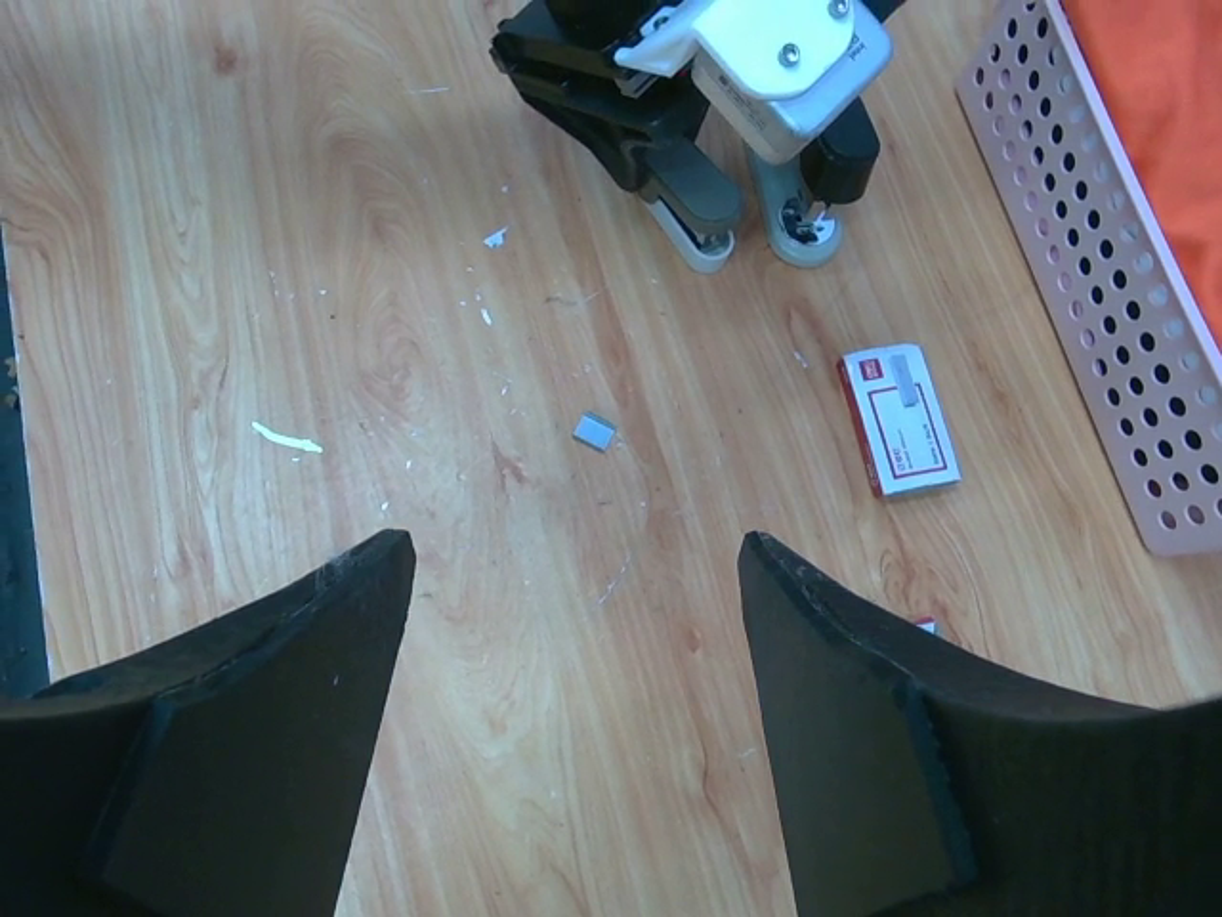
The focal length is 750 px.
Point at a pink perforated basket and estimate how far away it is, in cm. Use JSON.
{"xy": [1138, 344], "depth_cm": 31.7}
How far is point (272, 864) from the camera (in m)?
0.09
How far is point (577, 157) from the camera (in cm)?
38.0
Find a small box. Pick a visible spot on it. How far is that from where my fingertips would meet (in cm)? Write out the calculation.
Where the fingertips would meet: at (573, 551), depth ≈ 14.9 cm
Small box: at (888, 383), depth ≈ 34.6 cm
Forward = object depth - fingertip depth = 34.6 - 14.9 = 19.7 cm
Right of the fingertips ≈ 13.8 cm
Down from the fingertips ≈ -5.2 cm
Straight-line distance = √(forward² + right² + down²) = √(19.7² + 13.8² + (-5.2)²) = 24.6 cm
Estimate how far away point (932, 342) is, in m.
0.37
